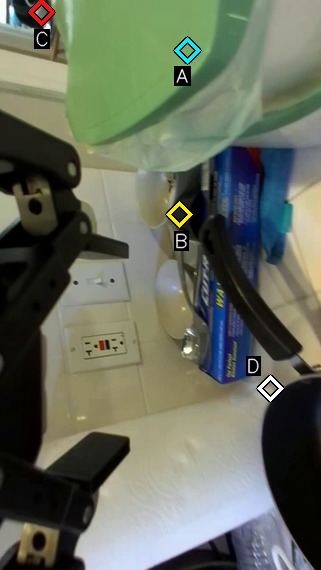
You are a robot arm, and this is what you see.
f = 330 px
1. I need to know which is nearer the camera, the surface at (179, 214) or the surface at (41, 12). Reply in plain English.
Looking at the surface at (179, 214) and the surface at (41, 12), the camera sits closer to the surface at (179, 214).
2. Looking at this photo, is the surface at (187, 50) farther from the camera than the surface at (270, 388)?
nope
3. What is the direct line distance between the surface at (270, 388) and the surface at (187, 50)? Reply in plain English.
distance from the surface at (270, 388) to the surface at (187, 50) is roughly 38.0 centimetres
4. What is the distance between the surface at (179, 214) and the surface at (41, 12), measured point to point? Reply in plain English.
The real-world distance between the surface at (179, 214) and the surface at (41, 12) is approximately 338.8 centimetres.
